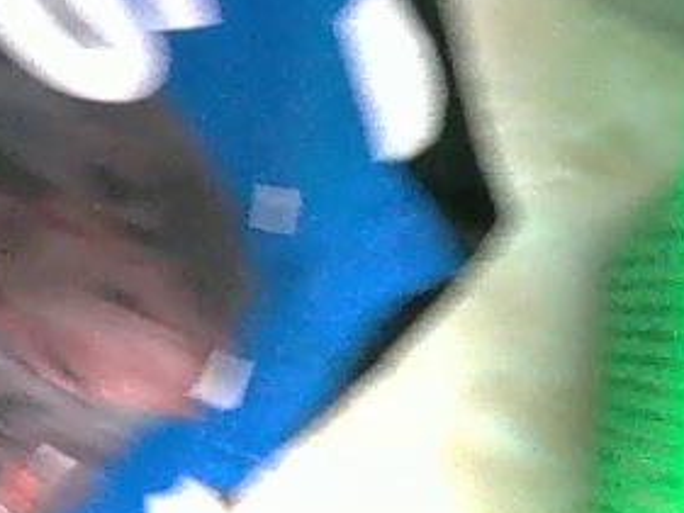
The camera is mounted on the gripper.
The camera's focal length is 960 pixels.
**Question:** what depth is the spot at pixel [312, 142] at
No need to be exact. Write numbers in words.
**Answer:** one hundred sixty-eight millimetres

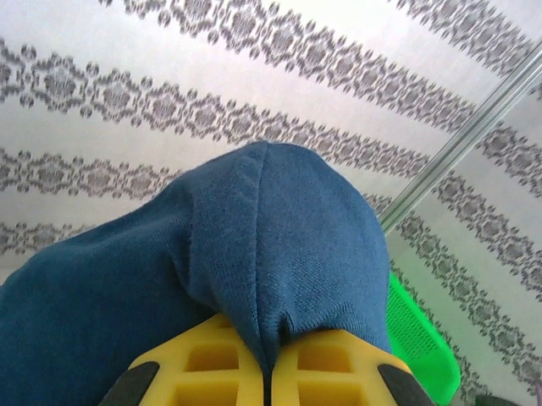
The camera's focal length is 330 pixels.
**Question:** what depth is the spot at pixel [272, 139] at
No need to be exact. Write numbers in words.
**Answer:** five hundred fifty-three millimetres

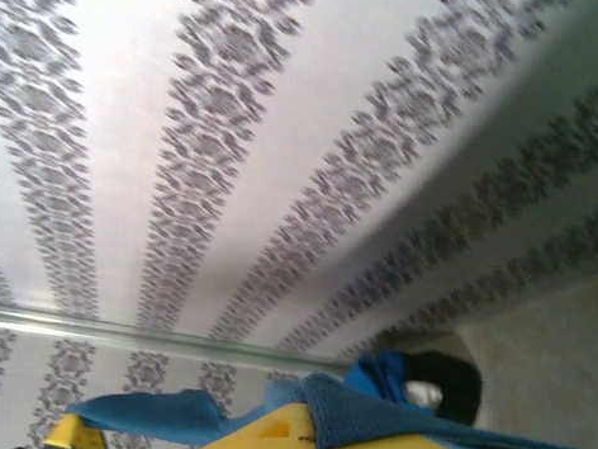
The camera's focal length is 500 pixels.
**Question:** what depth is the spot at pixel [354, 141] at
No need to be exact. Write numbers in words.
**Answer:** four hundred eight millimetres

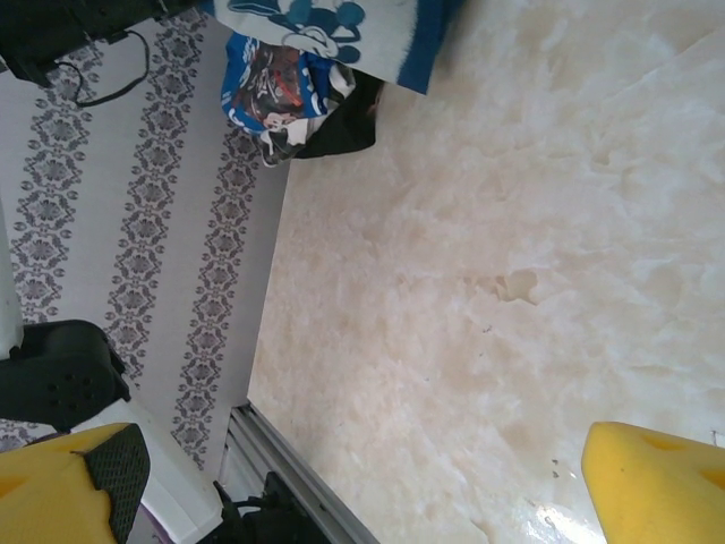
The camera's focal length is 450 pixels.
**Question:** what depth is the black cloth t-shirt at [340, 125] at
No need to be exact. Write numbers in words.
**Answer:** five hundred fifty-eight millimetres

